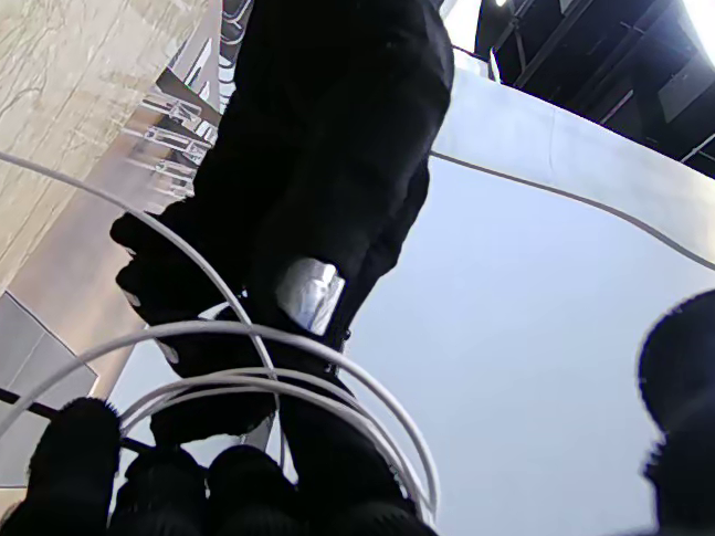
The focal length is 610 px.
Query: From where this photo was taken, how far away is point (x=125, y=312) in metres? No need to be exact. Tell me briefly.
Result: 0.7 meters, roughly.
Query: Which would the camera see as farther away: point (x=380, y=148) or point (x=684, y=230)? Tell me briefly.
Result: I think point (x=684, y=230).
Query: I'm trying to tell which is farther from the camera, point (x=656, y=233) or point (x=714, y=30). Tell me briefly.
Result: Point (x=714, y=30) is farther.
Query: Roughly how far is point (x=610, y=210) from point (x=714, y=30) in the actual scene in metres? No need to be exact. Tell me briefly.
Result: The distance is about 2.5 meters.
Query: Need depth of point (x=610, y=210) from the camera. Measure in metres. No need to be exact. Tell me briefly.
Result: It's about 1.2 meters away.
